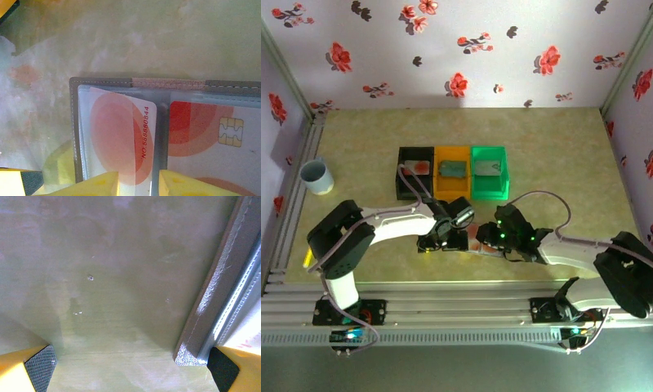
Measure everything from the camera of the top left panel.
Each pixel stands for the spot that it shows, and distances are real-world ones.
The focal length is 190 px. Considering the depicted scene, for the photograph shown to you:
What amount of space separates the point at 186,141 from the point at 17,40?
8.81 inches

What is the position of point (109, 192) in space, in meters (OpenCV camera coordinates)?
(-0.008, 0.034, 0.069)

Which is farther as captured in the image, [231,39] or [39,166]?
[39,166]

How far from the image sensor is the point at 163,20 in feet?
0.336

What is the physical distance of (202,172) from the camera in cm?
8.4

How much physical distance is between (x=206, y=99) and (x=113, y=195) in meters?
0.055

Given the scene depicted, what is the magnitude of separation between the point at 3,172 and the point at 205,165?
0.191 meters

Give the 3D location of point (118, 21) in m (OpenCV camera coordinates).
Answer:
(-0.007, -0.048, 0.123)

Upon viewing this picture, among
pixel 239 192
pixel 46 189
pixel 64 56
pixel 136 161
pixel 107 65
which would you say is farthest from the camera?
pixel 46 189

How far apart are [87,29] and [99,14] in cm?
1.5

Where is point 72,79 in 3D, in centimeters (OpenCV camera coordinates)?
(-4.7, -1.5, 15.8)

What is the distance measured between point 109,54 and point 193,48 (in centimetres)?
5.7

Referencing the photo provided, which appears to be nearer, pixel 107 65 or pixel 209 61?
pixel 209 61

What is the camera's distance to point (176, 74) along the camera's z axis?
9.9 cm

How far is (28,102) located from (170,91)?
181 millimetres

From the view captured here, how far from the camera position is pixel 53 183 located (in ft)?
0.638

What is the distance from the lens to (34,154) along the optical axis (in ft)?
0.716

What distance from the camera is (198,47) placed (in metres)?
0.091

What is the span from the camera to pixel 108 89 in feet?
0.394

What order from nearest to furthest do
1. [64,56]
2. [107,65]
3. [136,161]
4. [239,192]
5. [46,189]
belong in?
[239,192] < [136,161] < [107,65] < [64,56] < [46,189]

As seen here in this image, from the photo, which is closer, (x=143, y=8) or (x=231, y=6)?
(x=231, y=6)

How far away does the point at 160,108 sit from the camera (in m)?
0.096

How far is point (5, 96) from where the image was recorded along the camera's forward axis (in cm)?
26.4
